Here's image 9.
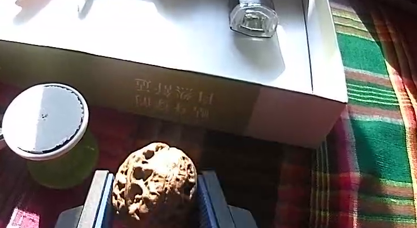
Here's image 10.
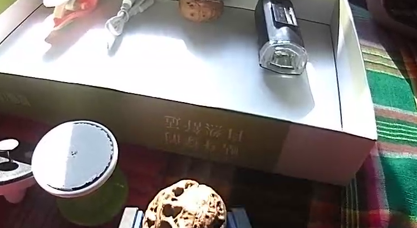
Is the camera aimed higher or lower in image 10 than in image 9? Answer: higher
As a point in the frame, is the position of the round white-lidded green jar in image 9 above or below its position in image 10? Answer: above
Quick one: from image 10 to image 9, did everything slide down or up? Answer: up
